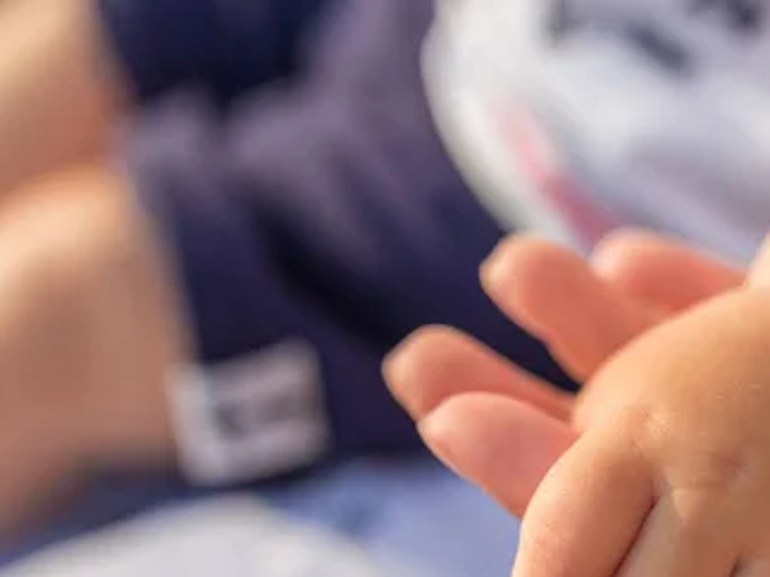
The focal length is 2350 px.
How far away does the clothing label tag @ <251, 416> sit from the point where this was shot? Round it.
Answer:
58cm
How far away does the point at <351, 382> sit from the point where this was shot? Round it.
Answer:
58cm
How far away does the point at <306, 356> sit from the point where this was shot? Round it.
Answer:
58cm
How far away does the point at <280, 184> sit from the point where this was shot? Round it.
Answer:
59cm
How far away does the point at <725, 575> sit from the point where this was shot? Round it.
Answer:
35cm
